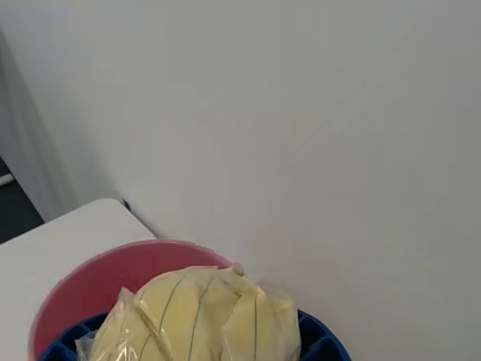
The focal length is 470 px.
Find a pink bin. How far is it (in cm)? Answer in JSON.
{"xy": [99, 284], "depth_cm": 42.0}
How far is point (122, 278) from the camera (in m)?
0.430
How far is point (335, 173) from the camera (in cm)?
36.6
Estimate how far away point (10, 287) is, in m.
0.720
